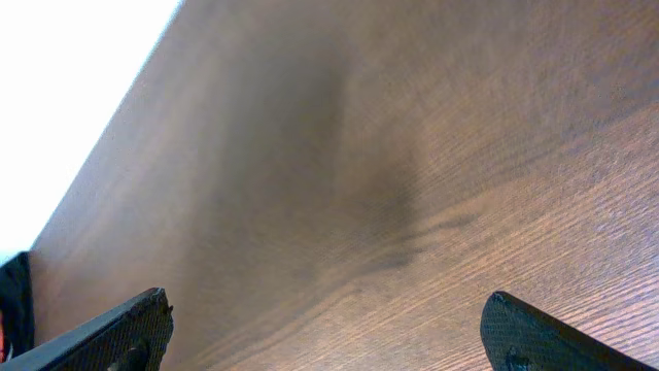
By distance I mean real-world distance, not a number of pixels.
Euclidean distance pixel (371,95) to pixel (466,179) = 97 mm
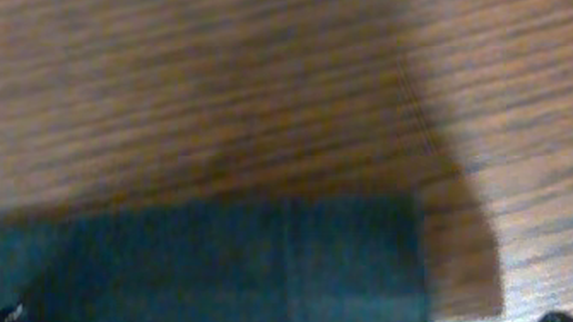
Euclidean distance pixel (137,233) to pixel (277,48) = 41 mm
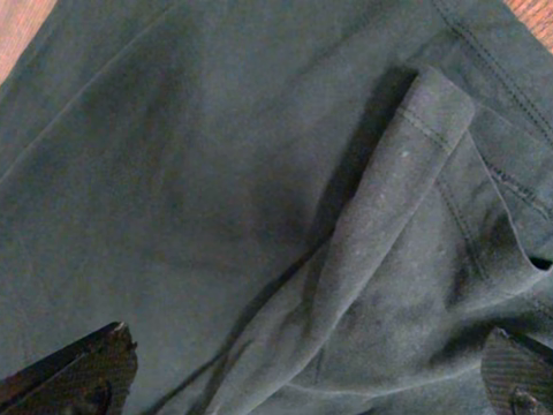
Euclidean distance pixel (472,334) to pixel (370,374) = 60 mm
